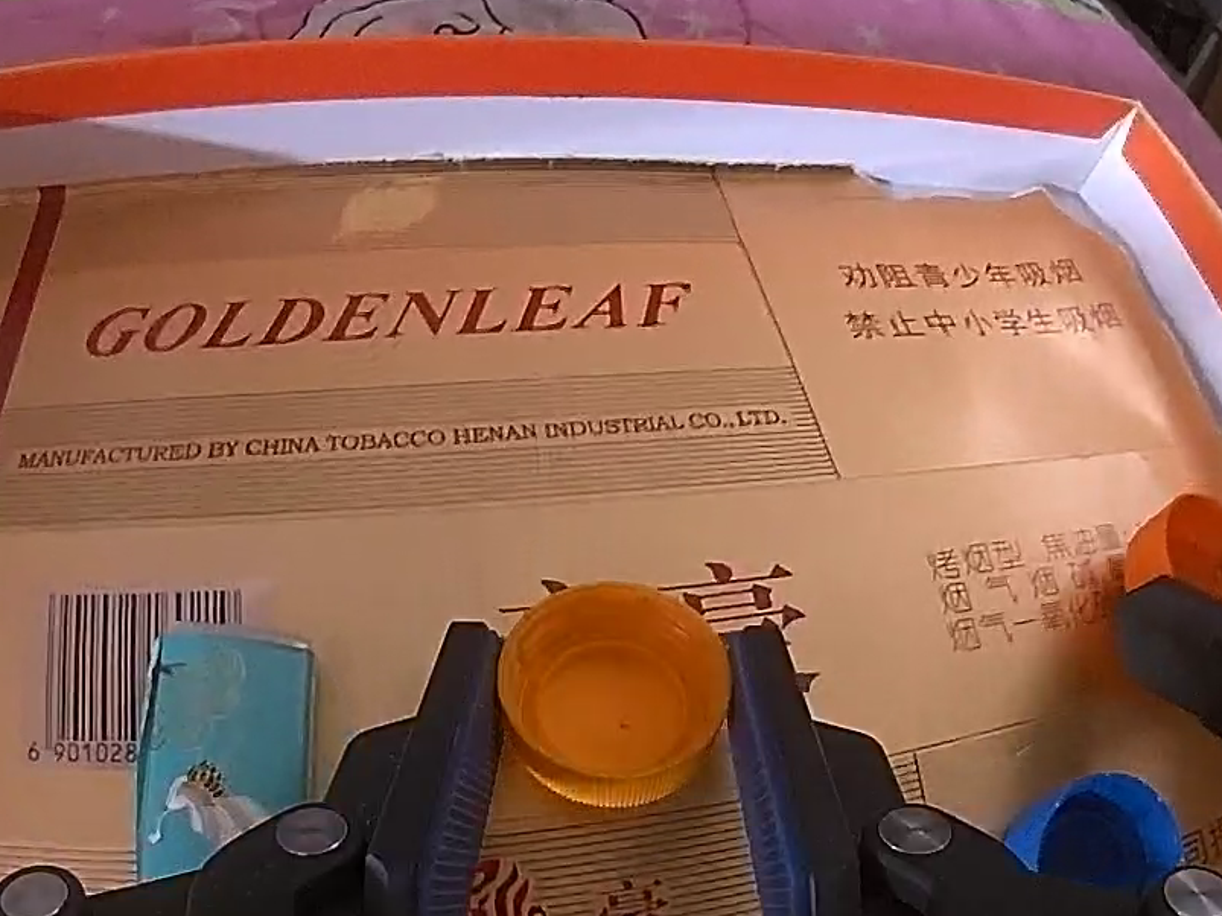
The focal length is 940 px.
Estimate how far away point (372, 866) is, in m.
0.076
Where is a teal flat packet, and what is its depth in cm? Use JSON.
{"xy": [227, 735], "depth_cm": 10.6}
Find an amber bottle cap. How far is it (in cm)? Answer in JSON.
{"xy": [614, 706], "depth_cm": 12.2}
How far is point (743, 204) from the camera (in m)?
0.202
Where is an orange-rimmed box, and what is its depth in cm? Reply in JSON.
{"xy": [486, 72], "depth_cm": 17.9}
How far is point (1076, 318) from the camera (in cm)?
19.8
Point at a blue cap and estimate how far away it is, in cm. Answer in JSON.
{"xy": [1096, 826], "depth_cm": 12.3}
